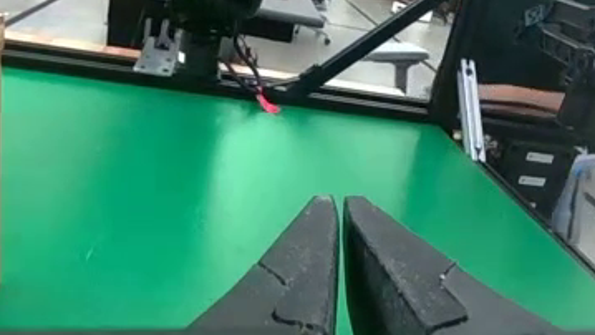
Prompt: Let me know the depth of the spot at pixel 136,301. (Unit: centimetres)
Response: 34.5

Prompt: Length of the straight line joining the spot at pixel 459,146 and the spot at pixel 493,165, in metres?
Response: 0.137

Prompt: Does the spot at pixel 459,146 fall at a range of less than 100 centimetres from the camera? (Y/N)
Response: Y.

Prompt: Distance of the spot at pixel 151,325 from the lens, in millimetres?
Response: 329

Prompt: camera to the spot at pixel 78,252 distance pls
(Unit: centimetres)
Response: 37.5

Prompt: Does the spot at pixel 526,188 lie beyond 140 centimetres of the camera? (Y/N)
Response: N.

